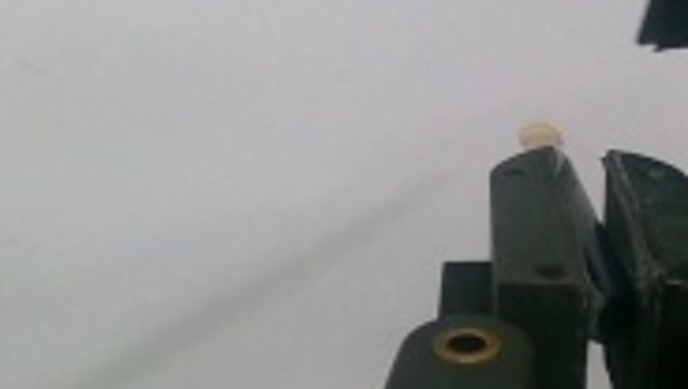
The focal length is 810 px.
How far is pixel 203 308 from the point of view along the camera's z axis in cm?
25.0

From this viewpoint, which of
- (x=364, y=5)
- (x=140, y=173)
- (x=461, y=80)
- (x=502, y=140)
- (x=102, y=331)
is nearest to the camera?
(x=102, y=331)

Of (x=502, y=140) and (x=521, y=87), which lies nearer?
(x=502, y=140)

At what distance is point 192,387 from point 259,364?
0.063 feet

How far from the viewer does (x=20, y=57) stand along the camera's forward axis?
1.025ft

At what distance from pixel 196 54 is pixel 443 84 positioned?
0.329ft

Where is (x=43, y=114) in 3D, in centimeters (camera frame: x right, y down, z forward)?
(-9.9, -2.7, 29.6)

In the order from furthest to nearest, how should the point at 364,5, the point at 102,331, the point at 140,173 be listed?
the point at 364,5 > the point at 140,173 > the point at 102,331

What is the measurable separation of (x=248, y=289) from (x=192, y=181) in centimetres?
4.8

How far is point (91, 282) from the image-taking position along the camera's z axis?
251mm

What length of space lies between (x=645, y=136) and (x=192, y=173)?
7.70 inches

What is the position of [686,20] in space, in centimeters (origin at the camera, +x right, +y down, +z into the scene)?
(6.6, -3.4, 14.8)

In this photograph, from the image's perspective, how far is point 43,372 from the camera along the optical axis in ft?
0.752

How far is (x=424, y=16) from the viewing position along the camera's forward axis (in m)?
0.380

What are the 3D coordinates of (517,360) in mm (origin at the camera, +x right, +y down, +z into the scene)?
(15, 15, 70)

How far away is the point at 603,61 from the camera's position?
1.262 feet

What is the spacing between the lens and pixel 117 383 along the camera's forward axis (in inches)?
9.04

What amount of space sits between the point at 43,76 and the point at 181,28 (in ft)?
0.191

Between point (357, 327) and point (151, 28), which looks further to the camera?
point (151, 28)

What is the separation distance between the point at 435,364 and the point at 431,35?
0.315m

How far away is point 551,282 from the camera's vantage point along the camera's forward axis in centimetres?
7.7

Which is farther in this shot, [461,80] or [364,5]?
[364,5]

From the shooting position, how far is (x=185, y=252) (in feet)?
0.865
